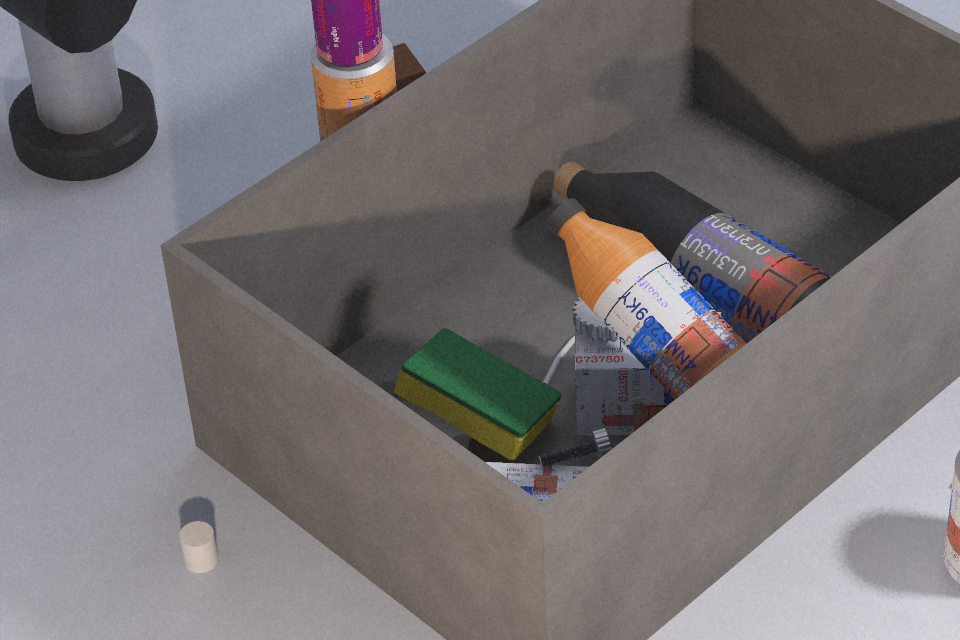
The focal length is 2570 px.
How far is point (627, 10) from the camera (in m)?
2.205
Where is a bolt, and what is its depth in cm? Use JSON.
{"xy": [581, 450], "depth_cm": 194.8}
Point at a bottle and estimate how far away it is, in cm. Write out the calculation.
Pixel: (643, 300)
Edges: (602, 321), (667, 260)
Size in the image = √((667 - 602)² + (321 - 260)²) = 89 px
Real size ≈ 6.7 cm
Distance from the camera = focal length · real size / size in the image = 2570 · 6.7 / 89 = 193.5 cm
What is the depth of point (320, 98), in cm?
205.9
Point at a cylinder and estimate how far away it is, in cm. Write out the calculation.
Pixel: (198, 547)
Edges: (194, 522), (203, 572)
Size in the image = √((203 - 194)² + (572 - 522)²) = 51 px
Real size ≈ 3.9 cm
Distance from the camera = focal length · real size / size in the image = 2570 · 3.9 / 51 = 196.5 cm
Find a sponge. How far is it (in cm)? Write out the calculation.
Pixel: (478, 393)
Edges: (412, 356), (542, 430)
Size in the image = √((542 - 412)² + (430 - 356)²) = 150 px
Real size ≈ 11.9 cm
Distance from the camera = focal length · real size / size in the image = 2570 · 11.9 / 150 = 203.9 cm
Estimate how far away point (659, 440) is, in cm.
177.8
